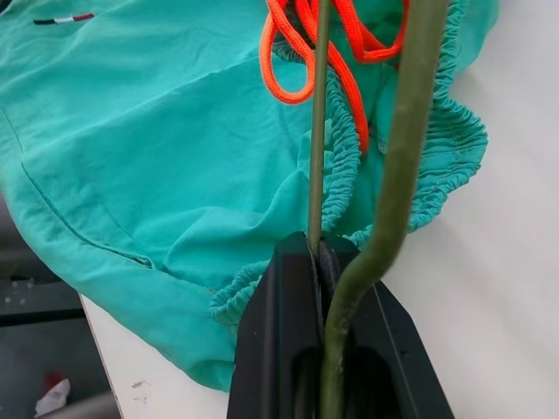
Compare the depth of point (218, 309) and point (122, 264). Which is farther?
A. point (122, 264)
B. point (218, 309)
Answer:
A.
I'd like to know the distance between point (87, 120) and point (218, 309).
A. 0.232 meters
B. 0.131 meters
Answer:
B.
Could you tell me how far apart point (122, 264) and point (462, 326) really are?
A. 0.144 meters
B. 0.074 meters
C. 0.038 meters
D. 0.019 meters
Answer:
A.
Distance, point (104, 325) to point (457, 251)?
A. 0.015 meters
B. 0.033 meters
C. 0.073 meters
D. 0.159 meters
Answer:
D.
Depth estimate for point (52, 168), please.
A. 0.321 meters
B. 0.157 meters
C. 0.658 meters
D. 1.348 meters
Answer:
B.
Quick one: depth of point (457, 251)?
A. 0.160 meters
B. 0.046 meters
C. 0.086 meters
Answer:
A.
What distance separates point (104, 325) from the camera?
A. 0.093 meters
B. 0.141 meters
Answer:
B.
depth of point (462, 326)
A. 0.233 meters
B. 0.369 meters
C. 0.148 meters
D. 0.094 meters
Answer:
C.
